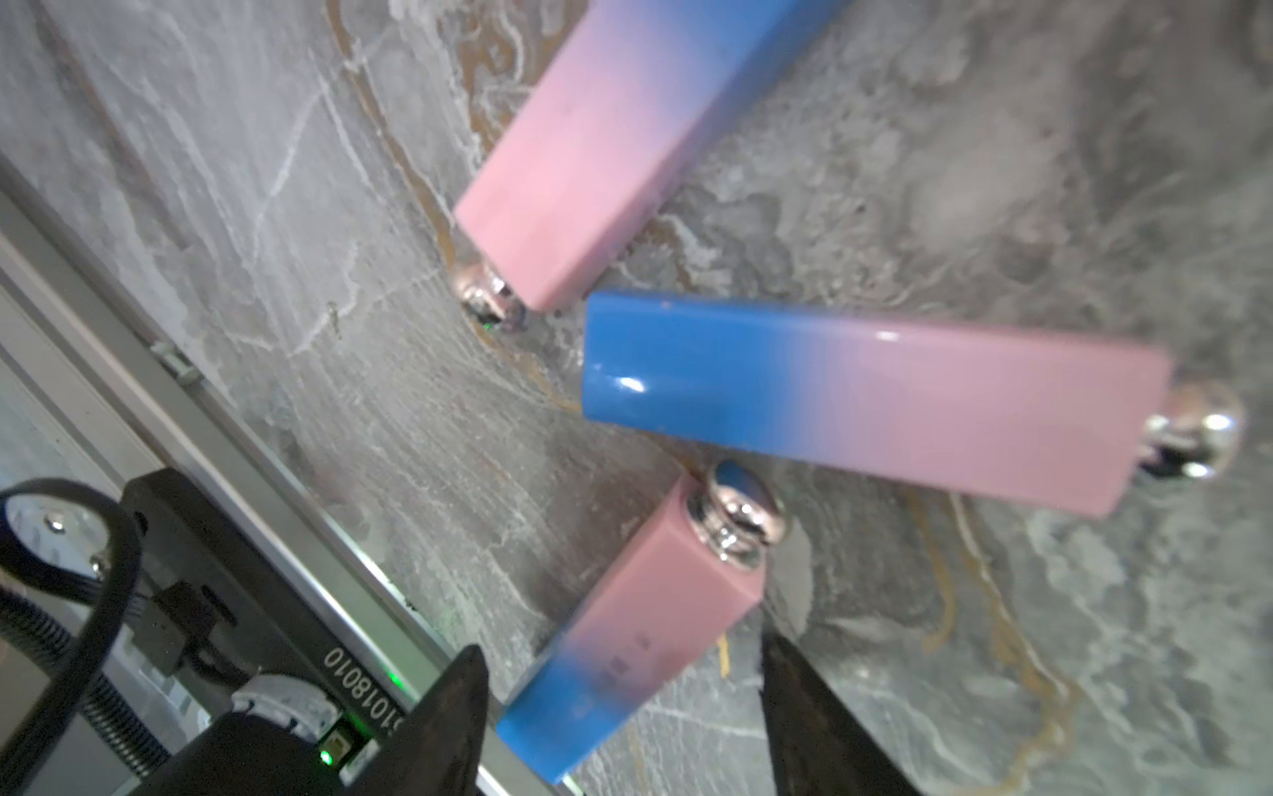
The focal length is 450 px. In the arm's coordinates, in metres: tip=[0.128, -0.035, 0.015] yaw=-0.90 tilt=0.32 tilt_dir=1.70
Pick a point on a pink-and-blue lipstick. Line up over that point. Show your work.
Pink-and-blue lipstick: at (655, 592)
Going straight down, the gripper lands at: (625, 658)
Offset right in the picture ~ 0.008 m
Offset up in the picture ~ 0.025 m
Picture right, in the arm's axes = (cos(yaw), sin(yaw)) = (cos(-0.90), sin(-0.90)) = (0.622, -0.783)
Picture up, in the arm's axes = (-sin(yaw), cos(yaw)) = (0.783, 0.622)
Move = offset right * picture right + offset up * picture up = 0.008 * (0.622, -0.783) + 0.025 * (0.783, 0.622) = (0.025, 0.009) m
Goal = tip + move = (0.128, -0.035) + (0.025, 0.009) = (0.153, -0.026) m
Length of the move = sqrt(0.025**2 + 0.009**2) = 0.027 m
Lined up already (within 0.02 m)? 0.027 >= 0.02, so no
